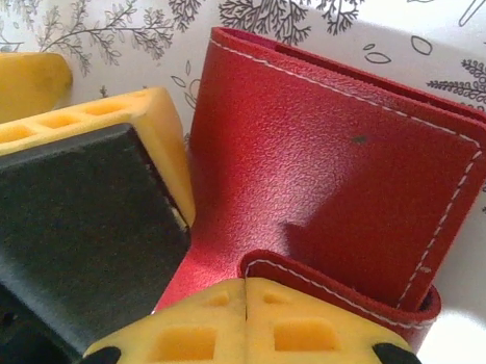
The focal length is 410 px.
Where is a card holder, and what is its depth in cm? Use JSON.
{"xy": [331, 166], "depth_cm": 8.3}
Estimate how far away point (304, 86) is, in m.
0.08
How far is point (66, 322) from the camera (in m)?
0.08
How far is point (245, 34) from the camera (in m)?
0.11
